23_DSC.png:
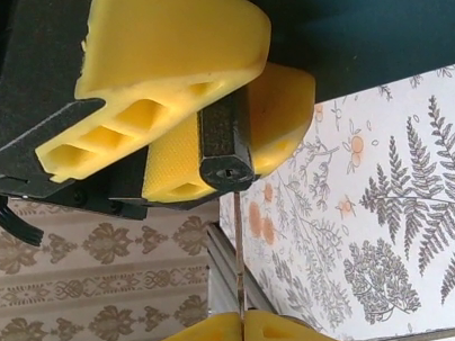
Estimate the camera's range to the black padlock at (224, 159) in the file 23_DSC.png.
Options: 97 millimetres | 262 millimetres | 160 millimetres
97 millimetres
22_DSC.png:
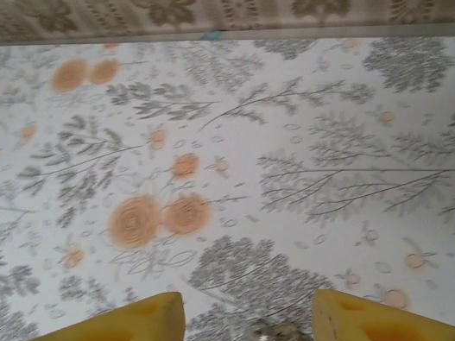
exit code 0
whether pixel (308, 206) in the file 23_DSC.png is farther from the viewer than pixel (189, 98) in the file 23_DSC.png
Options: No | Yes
Yes
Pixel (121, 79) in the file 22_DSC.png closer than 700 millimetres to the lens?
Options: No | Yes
Yes
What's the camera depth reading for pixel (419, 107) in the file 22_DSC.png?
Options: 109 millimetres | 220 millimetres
220 millimetres
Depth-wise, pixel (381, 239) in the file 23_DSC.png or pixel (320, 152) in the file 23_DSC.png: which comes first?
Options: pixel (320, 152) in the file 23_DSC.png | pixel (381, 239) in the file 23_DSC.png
pixel (381, 239) in the file 23_DSC.png
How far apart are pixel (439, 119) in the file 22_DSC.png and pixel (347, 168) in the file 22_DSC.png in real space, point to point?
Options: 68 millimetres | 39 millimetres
68 millimetres
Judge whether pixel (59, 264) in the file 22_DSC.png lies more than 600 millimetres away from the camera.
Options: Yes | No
No
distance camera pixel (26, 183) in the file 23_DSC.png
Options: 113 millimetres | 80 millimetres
113 millimetres
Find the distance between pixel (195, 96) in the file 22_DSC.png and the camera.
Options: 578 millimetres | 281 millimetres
281 millimetres
